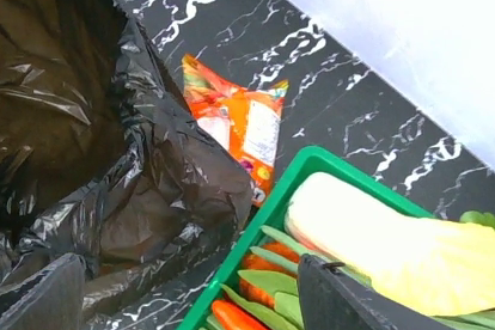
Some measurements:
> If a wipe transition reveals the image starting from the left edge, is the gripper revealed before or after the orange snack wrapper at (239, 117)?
Before
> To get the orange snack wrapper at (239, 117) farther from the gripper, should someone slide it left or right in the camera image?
Right
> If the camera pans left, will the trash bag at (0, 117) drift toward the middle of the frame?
Yes
